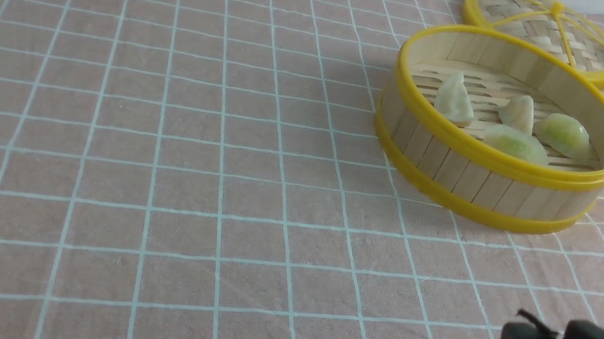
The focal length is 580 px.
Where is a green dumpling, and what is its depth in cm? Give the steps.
Location: (517, 144)
Opposite edges: (484, 130), (547, 156)
Span in the image = √((547 - 484)² + (156 - 130)²) = 68 px
True span ≈ 5.8 cm
Depth = focal length · true span / span in the image = 580 · 5.8 / 68 = 49.5 cm
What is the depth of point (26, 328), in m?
0.331
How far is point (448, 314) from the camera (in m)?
0.425
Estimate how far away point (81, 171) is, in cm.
42.3
